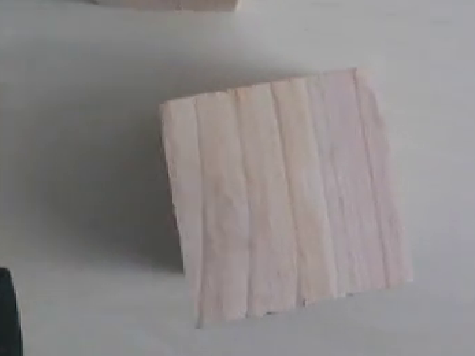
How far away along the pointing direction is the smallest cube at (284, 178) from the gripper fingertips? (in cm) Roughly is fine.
6cm along the approach axis.
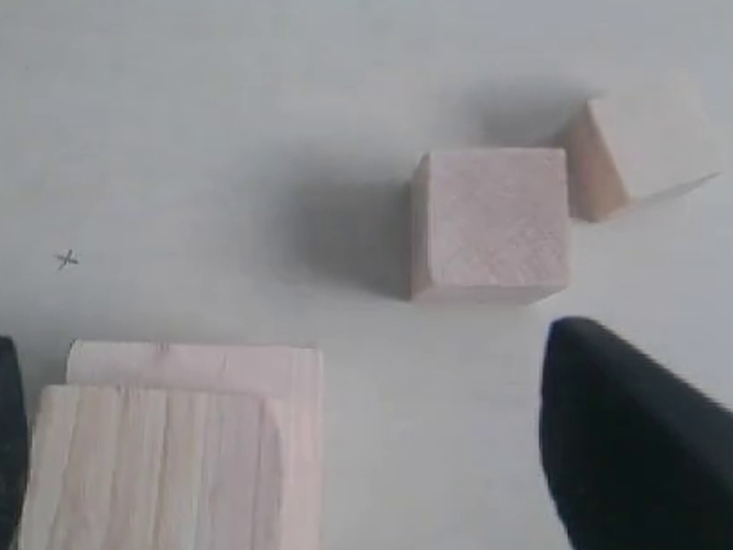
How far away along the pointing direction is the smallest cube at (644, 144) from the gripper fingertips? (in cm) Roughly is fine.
21cm along the approach axis.
